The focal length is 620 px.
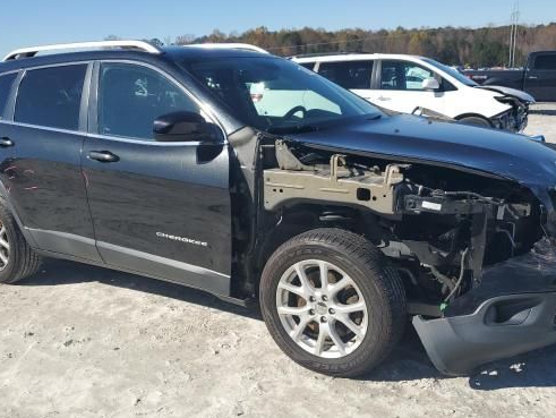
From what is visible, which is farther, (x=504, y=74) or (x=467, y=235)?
(x=504, y=74)

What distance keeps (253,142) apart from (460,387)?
1.80 m

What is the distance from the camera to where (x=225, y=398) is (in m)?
3.34

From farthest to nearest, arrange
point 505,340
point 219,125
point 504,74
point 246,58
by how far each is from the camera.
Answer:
point 504,74, point 246,58, point 219,125, point 505,340

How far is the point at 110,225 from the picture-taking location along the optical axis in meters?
4.25

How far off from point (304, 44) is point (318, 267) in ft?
211

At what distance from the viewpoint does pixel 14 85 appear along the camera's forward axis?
193 inches

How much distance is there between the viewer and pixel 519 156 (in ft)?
11.5

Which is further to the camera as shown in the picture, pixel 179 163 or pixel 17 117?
pixel 17 117

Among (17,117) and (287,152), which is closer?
(287,152)

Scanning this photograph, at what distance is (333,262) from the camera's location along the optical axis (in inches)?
131

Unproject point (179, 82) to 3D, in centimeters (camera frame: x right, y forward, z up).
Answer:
(-62, 392, 80)

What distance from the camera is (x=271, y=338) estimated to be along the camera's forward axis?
4.02 m

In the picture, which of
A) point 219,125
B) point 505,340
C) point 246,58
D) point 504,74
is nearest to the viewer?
point 505,340

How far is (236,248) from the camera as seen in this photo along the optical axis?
3750mm

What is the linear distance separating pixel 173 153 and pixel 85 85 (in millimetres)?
1034

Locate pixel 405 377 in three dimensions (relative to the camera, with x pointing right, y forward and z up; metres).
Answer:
(0.72, 3.46, -0.95)

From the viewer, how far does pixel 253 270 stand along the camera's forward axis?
3.78m

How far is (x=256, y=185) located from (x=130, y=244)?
3.69 ft

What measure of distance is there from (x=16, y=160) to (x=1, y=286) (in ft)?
3.93

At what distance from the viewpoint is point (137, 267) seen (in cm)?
425

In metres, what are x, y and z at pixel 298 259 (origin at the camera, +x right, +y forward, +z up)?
(0.11, 3.44, -0.28)

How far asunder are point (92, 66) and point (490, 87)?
27.9 ft
